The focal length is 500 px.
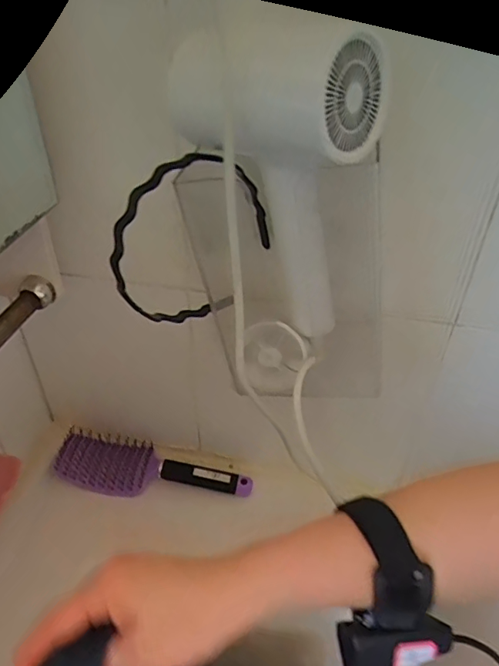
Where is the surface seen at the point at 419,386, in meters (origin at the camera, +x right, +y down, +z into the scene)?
(0.182, 0.057, 0.538)

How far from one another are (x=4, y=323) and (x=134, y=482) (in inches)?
11.29

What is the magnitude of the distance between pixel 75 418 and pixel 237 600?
428mm

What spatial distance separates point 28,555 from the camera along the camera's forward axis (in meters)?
0.605

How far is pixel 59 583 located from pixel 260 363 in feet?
1.349

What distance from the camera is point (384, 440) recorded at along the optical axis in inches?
23.26

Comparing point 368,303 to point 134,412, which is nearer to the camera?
point 368,303

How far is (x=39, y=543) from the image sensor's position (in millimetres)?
609

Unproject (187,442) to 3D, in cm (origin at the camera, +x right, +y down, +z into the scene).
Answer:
(-8.1, 14.3, 65.5)

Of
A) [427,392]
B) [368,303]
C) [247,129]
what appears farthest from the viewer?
[427,392]

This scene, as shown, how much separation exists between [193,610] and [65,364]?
400 millimetres

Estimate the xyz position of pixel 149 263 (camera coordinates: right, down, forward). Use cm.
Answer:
(-9.9, -6.8, 49.2)

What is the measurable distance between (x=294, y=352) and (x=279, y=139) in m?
0.179

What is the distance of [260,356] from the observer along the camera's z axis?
16.48 inches

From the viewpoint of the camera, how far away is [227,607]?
0.291 meters

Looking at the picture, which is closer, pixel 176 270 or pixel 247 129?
pixel 247 129

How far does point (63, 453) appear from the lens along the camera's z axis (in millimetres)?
617

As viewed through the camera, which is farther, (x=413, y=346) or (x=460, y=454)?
(x=460, y=454)

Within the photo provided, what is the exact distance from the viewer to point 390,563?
0.304 metres

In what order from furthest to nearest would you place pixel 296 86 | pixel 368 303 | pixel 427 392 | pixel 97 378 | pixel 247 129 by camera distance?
pixel 97 378
pixel 427 392
pixel 368 303
pixel 247 129
pixel 296 86

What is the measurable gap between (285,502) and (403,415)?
199 mm

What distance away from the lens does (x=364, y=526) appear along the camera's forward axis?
323 mm

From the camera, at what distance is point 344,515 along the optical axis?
332mm
